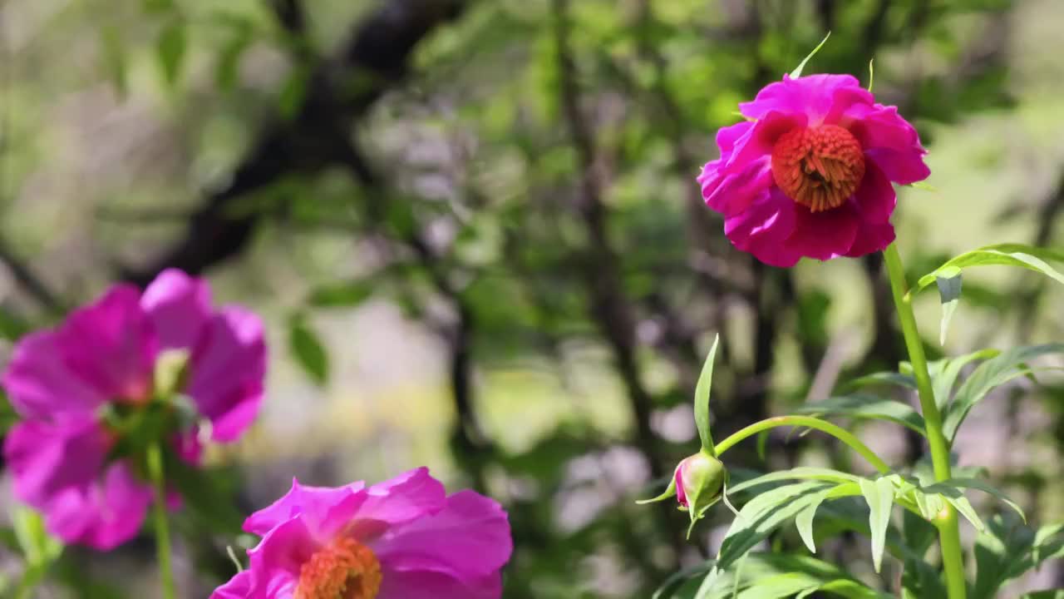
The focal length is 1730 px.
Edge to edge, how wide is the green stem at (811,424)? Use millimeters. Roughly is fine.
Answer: approximately 4 mm
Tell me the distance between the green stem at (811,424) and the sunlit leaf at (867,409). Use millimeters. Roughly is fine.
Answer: approximately 83 mm
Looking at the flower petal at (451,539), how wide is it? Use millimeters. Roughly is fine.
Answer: approximately 32 mm
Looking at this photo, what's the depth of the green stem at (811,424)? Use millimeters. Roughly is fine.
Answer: approximately 607 mm
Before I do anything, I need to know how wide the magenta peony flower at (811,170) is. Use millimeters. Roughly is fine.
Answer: approximately 82 mm
